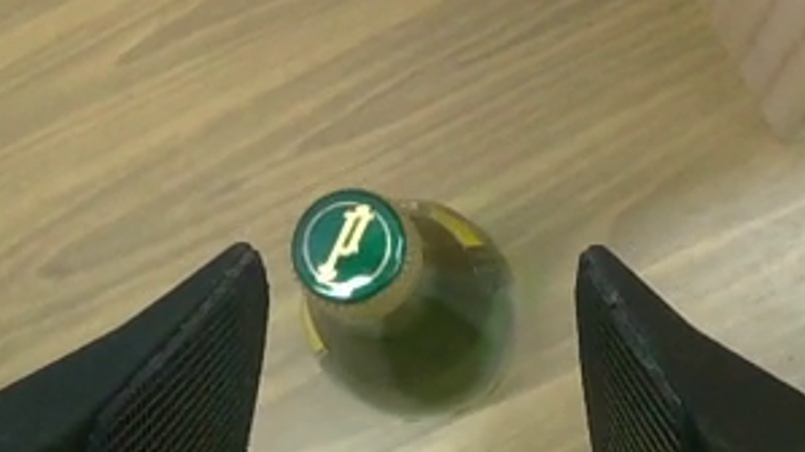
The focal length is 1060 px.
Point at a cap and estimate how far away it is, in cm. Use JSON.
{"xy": [348, 243], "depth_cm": 22.7}
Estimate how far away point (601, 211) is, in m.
0.412
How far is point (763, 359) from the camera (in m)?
0.393
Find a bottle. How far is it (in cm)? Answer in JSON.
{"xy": [407, 286], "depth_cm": 23.2}
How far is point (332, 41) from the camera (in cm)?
43.9
